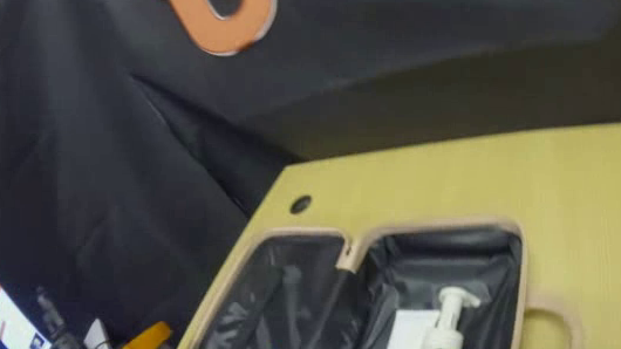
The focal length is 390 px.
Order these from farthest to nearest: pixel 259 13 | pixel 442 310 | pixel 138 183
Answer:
pixel 138 183
pixel 259 13
pixel 442 310

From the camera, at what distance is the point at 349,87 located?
0.68 metres

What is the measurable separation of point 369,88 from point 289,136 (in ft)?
0.61

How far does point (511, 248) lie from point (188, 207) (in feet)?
2.34

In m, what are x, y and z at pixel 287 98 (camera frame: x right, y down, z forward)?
(-0.043, -0.160, 0.703)

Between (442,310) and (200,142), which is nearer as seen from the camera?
(442,310)

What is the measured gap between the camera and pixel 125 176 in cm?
82.0

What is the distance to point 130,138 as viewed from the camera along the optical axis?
760mm

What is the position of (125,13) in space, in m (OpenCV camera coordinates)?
(-0.343, -0.350, 0.596)

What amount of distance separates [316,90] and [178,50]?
27.0 cm

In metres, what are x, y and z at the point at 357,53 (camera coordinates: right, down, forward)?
(0.076, -0.242, 0.639)

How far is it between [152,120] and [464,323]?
2.256 feet

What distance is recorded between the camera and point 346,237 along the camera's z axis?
0.57 metres

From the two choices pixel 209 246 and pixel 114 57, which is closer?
pixel 114 57

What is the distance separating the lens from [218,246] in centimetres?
96.2

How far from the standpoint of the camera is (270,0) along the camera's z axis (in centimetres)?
58.5

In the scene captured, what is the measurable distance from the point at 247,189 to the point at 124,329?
719 mm

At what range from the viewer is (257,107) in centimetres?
71.5

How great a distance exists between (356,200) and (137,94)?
489mm

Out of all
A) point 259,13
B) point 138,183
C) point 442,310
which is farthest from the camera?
point 138,183

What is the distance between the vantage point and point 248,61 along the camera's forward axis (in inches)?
25.85

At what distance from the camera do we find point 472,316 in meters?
0.36

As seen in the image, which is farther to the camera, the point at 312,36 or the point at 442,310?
the point at 312,36
